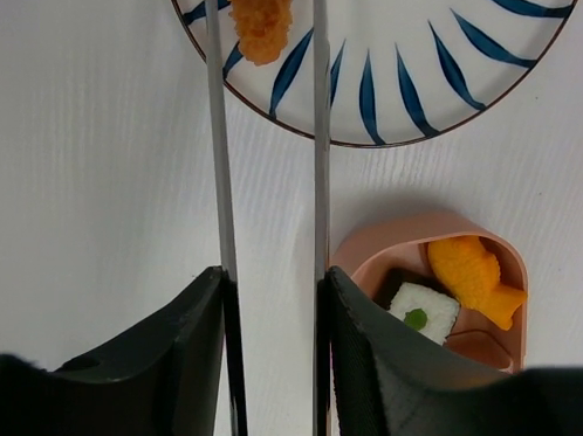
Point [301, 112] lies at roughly 0.231 m from the camera.
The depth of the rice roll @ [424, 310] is 0.259 m.
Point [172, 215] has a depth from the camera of 0.250 m.
